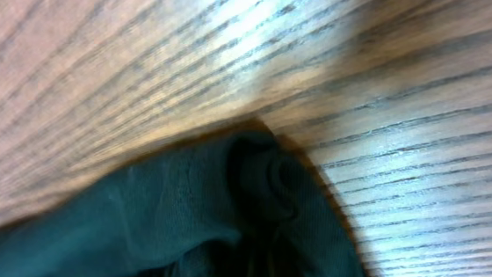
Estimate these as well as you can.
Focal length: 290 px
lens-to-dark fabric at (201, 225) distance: 107 mm.
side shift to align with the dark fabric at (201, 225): 22 mm to the left.
